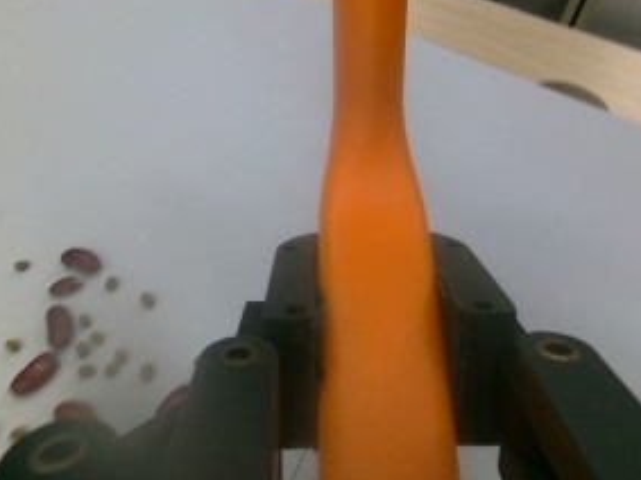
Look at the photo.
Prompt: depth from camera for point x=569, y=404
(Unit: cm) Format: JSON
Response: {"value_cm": 5.7}

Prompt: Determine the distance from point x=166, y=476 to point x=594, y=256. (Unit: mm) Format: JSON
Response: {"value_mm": 197}

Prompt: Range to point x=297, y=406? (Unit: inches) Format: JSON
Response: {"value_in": 3.0}

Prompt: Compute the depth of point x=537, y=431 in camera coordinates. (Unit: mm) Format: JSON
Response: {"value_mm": 60}

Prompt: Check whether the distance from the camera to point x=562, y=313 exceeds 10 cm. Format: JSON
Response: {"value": true}

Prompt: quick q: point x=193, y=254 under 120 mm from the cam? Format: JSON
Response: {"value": false}

